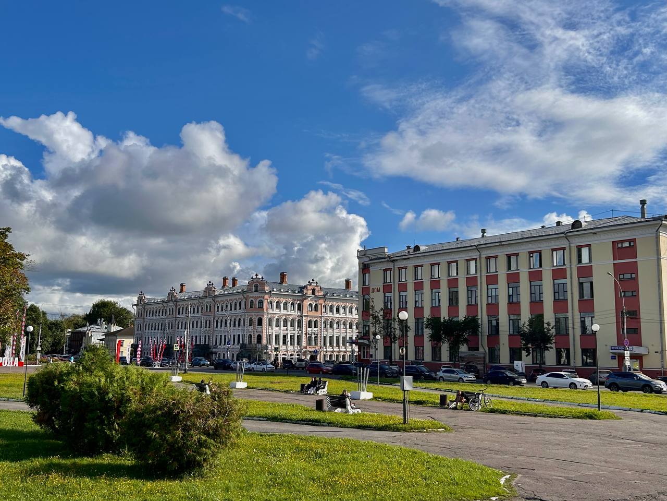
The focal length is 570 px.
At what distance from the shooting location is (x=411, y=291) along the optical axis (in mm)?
73688

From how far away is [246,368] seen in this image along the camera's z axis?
73.8 m

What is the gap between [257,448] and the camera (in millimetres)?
14766

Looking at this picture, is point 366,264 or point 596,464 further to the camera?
point 366,264

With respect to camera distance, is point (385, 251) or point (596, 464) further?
point (385, 251)

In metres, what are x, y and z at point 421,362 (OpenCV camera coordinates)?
(10.82, 13.77, 70.38)

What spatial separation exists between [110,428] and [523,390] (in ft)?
112

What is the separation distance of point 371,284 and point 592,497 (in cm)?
6795

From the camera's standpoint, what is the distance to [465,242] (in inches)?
2813

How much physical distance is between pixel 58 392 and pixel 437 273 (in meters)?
59.1

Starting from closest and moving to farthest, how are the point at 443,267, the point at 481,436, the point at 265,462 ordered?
1. the point at 265,462
2. the point at 481,436
3. the point at 443,267

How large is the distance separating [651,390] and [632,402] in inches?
483

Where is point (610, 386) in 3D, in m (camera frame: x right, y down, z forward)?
(21.34, 10.46, 44.00)

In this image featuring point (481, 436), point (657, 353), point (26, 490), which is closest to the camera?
point (26, 490)

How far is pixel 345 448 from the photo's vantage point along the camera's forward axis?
14.7m

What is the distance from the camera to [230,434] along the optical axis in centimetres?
1167

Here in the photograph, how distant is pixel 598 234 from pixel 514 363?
611 inches

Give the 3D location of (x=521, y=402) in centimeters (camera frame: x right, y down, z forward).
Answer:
(1034, 834, 3134)

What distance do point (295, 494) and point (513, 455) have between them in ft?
23.7

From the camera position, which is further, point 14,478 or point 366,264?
point 366,264

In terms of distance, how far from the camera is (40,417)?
15.5 meters

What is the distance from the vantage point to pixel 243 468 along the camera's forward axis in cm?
1239

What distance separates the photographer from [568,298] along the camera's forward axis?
57.6 metres
